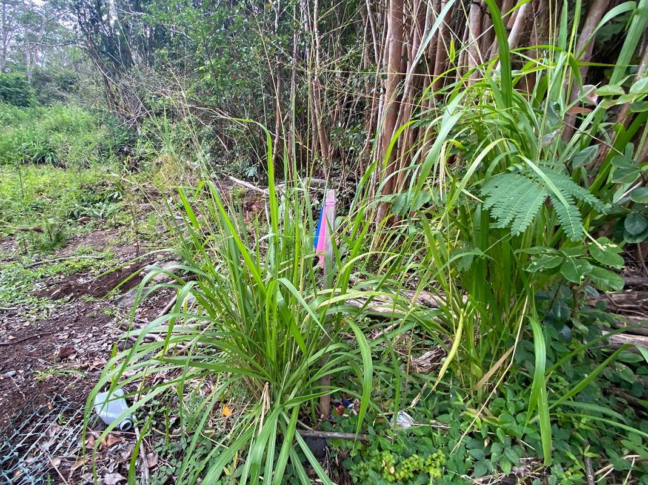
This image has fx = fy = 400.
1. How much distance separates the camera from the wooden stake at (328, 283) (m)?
1.643m
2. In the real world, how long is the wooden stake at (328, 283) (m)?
0.944m
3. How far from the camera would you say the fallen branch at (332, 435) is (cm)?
148.6cm
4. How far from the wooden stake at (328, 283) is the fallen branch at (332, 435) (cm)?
57.0cm
